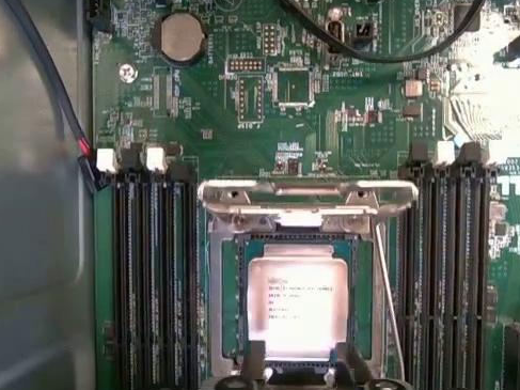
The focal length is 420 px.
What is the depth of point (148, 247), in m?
0.186
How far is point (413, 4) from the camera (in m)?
0.180
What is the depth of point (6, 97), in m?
0.133
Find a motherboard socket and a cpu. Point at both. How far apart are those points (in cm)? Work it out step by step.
Motherboard socket: pixel (217, 297), depth ≈ 18.6 cm
Cpu: pixel (299, 305), depth ≈ 17.9 cm
Difference in the image plane ≈ 3.6 cm
Depth difference = 18.6 - 17.9 = 0.7 cm
Distance = √(difference in the image plane² + depth difference²) = √(3.6² + 0.7²) = 3.7 cm
